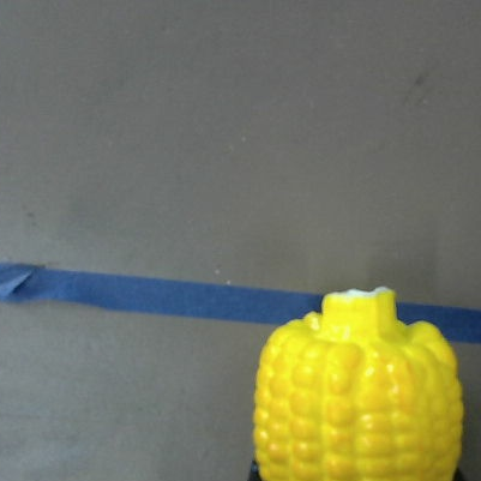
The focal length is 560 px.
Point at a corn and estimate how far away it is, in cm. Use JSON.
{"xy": [360, 404], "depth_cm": 11.3}
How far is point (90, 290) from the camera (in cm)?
15.4
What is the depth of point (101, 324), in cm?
15.5
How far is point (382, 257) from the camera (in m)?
0.156
